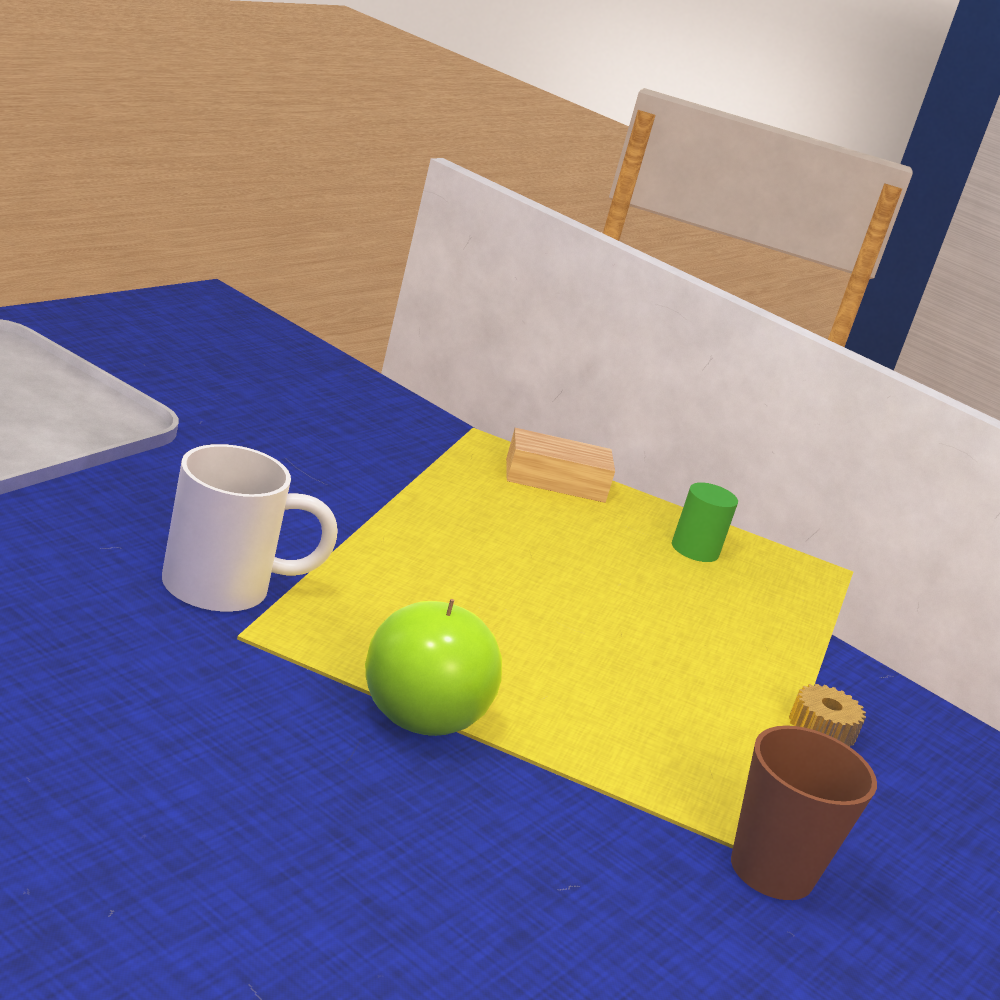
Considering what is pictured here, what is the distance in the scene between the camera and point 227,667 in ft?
3.140

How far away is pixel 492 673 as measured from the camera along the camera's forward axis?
91.8 centimetres

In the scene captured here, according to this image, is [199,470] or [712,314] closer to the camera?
[199,470]

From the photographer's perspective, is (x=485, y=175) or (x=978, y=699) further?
(x=485, y=175)

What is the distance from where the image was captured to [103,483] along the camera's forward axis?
1.120 meters

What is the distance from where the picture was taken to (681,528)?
1237mm

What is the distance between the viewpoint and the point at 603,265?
1603 mm

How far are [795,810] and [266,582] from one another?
0.372 meters

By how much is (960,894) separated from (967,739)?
0.184 m

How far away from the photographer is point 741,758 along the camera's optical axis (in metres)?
1.002

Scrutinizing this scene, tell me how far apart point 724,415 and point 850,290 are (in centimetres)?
93.0

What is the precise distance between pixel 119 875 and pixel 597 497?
1.982 ft

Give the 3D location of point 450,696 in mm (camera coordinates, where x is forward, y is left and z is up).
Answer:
(902, 28, -112)

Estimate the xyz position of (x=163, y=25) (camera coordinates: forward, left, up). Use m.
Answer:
(5.782, 1.227, 1.731)

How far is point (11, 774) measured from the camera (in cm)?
82.4

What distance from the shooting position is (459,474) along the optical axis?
1270 millimetres
